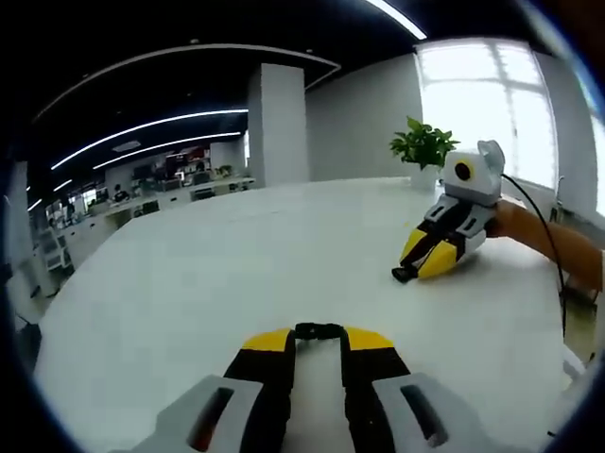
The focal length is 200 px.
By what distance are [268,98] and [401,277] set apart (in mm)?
3043

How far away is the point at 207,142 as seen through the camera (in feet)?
13.615

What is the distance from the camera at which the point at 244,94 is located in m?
3.345

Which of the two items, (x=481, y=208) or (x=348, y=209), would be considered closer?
(x=481, y=208)

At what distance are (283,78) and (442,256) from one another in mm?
3272

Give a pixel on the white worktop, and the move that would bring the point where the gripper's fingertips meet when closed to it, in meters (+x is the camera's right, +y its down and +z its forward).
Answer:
(236,274), offset (-0.083, -0.009, 0.093)

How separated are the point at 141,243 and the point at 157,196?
186.8 cm

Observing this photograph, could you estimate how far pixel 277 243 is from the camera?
0.297 m

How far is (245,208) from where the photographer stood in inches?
21.71

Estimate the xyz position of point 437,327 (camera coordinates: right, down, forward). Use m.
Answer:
(0.098, 0.069, 0.122)

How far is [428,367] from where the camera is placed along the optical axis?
0.091 m

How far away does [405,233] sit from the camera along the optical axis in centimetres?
31.0

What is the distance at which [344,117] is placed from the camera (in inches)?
112.00

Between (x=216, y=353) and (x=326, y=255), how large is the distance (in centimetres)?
17.5

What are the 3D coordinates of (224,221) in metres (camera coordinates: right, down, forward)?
(-0.200, -0.038, 0.433)

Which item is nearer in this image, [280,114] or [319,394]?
[319,394]

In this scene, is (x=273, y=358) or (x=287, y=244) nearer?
(x=273, y=358)

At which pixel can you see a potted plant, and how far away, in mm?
[425,146], 752 mm

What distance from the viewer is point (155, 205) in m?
1.772
